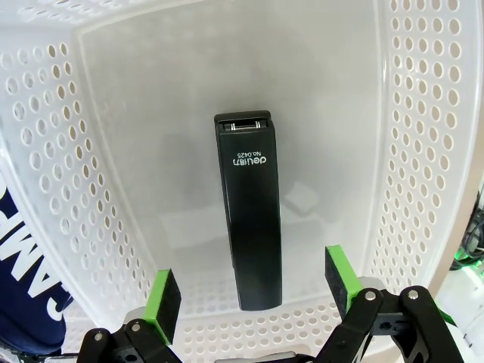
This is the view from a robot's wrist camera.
In image terms, which way, left or right, should the gripper shift to go from the black stapler over to the pouch?

left

The pouch lands on which side, right or left, if the image is flipped side-to-side?

right

